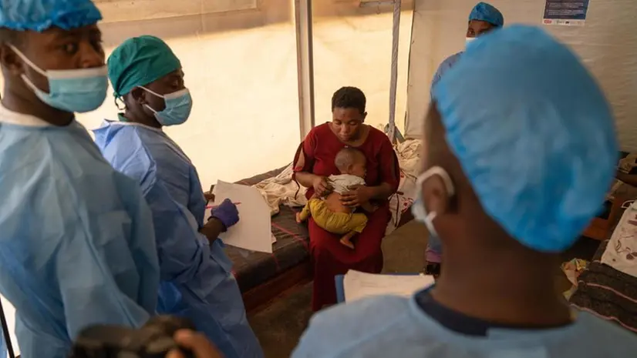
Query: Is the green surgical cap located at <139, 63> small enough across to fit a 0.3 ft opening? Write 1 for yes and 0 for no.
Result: 0
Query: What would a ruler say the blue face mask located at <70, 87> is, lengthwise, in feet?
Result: 0.5 ft
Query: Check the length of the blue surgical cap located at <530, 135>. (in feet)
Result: 0.9 ft
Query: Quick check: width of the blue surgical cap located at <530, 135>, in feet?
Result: 0.6 ft
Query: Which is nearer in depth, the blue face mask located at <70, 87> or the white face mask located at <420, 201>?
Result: the white face mask
